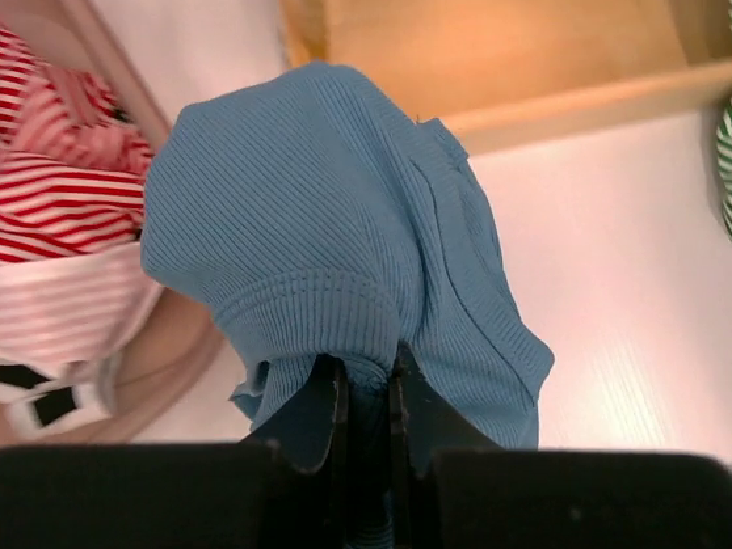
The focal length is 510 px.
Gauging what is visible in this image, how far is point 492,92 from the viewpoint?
1.520 ft

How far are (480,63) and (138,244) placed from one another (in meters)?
0.335

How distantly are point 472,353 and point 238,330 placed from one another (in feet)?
0.211

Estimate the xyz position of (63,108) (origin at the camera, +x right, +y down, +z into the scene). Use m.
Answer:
(-0.205, -0.113, 0.355)

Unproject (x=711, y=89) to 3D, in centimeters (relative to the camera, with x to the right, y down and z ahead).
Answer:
(29.9, -16.0, 43.2)

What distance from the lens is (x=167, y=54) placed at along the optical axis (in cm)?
47.5

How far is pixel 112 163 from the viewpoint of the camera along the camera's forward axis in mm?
369

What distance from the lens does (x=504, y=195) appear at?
442mm

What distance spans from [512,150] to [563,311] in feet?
0.490

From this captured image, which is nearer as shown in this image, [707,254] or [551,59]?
[707,254]

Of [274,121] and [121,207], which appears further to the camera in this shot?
[121,207]

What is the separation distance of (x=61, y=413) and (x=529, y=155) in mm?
414

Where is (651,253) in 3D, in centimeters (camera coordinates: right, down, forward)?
(24.6, -1.8, 43.0)

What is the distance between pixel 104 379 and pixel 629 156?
1.526 ft

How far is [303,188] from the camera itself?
5.14 inches

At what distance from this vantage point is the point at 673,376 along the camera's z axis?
0.403 metres

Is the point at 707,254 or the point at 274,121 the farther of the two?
the point at 707,254

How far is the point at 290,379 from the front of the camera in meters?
0.122

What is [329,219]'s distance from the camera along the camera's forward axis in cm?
12.7

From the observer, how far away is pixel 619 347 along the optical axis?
408 millimetres

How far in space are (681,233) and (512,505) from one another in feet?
1.575

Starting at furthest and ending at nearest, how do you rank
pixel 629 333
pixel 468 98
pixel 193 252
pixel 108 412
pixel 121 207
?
pixel 468 98 > pixel 629 333 > pixel 121 207 > pixel 108 412 > pixel 193 252

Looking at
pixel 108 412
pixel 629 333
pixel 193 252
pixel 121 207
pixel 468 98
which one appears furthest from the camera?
pixel 468 98
